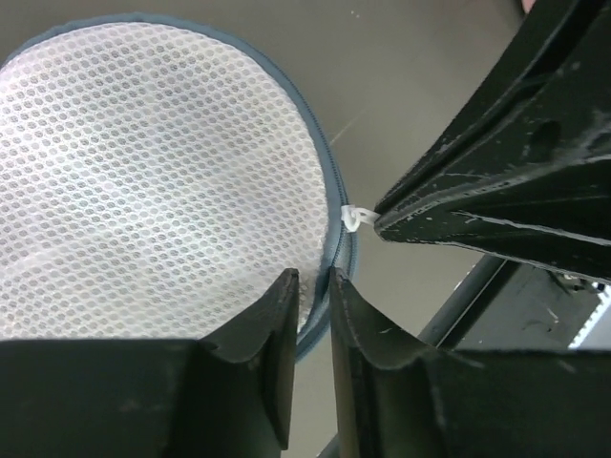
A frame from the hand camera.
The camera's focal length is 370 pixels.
The spot at (73, 285) sits 6 inches from the camera.
The distance from the camera to the spot at (84, 53) comes out to 6 inches.
The camera sees the spot at (505, 152) at a depth of 3 inches.
The depth at the spot at (135, 173) is 6 inches.
From the viewpoint of this photo, the spot at (426, 32) is 12 inches away.
